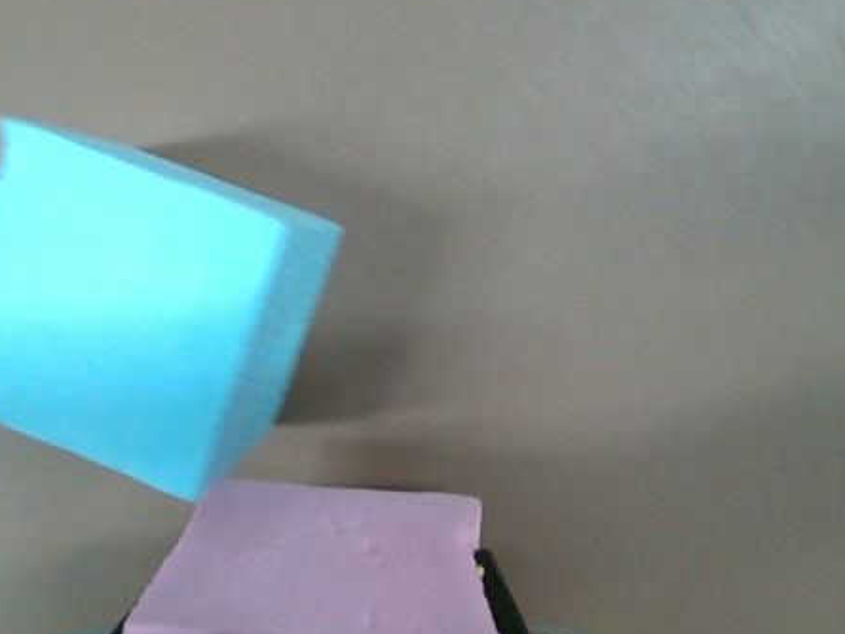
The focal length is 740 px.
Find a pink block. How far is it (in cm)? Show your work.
Location: (314, 627)
Edge pixels: (128, 622), (490, 622)
Span in the image = 490 − 128 = 362 px
True span ≈ 5.4 cm
Distance = focal length × true span ÷ span in the image = 740 × 5.4 ÷ 362 = 11.0 cm
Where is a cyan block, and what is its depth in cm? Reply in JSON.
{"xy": [133, 300], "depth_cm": 14.0}
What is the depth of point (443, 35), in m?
0.18
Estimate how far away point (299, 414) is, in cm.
20.0
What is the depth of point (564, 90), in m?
0.18
